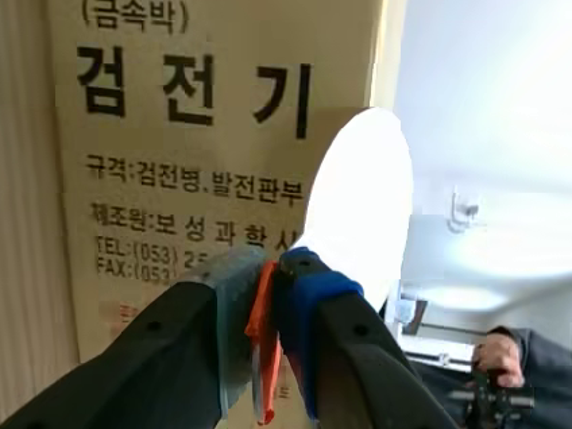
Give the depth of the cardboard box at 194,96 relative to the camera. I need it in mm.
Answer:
162
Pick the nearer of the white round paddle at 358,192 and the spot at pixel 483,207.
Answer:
white round paddle at 358,192
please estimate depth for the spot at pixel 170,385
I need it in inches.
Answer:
3.2
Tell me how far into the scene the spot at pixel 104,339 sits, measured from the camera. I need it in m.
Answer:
0.200
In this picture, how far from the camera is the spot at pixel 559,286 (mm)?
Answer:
2748
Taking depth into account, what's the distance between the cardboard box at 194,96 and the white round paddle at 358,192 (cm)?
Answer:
5.6
